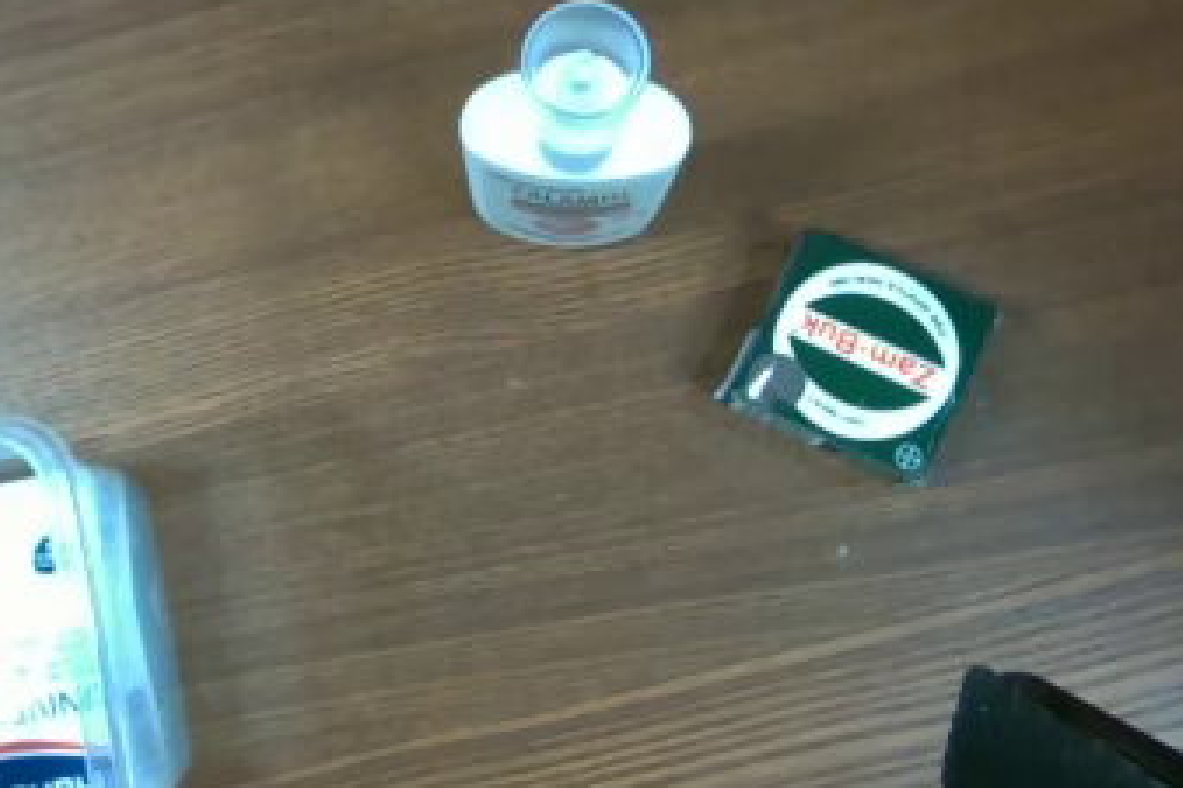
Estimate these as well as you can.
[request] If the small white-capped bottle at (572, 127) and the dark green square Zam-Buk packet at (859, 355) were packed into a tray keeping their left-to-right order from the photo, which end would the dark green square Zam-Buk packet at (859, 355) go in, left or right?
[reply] right
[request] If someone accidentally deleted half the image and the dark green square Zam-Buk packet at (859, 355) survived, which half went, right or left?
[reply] left
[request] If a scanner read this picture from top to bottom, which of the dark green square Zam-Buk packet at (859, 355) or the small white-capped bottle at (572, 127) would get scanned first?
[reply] the small white-capped bottle
